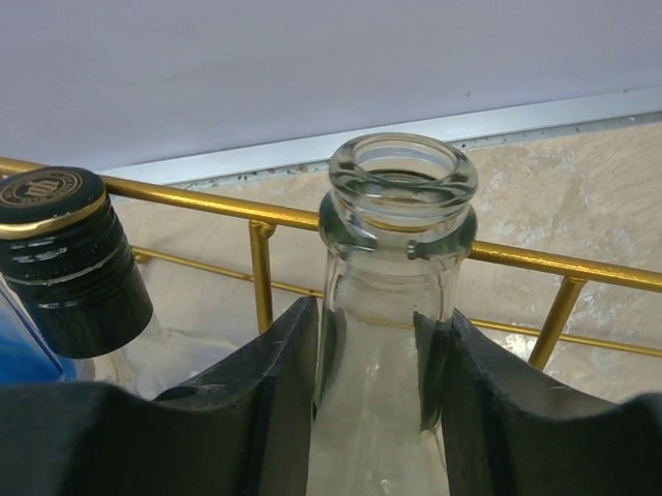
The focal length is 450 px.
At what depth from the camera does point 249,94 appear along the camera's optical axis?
31.2cm

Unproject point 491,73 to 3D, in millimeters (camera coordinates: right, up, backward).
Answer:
(114, 124, -308)

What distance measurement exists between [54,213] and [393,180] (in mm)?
79

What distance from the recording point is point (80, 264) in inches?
4.67

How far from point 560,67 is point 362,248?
0.291m

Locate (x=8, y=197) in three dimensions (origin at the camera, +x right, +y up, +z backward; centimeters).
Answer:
(-7.7, 1.2, -11.6)

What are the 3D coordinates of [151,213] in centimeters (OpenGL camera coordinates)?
(-13.7, 2.7, -36.3)

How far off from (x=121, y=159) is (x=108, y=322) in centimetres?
27.4

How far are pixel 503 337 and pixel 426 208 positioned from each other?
0.784ft

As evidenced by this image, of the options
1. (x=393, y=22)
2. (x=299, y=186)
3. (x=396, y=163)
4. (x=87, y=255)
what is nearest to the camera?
(x=396, y=163)

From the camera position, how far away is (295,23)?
250 millimetres

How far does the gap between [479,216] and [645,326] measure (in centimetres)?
13.6

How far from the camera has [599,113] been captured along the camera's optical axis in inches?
12.95

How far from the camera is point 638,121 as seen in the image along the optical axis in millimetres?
321

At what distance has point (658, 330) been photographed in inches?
11.02

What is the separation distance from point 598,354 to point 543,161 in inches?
5.61

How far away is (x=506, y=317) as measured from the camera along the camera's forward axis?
0.300 meters

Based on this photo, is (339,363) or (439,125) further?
(439,125)

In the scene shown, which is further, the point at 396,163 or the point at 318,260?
the point at 318,260

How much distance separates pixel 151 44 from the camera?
10.21 inches

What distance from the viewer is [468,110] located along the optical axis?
34.8 cm

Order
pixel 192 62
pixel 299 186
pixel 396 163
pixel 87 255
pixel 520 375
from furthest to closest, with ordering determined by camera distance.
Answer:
1. pixel 299 186
2. pixel 192 62
3. pixel 87 255
4. pixel 396 163
5. pixel 520 375
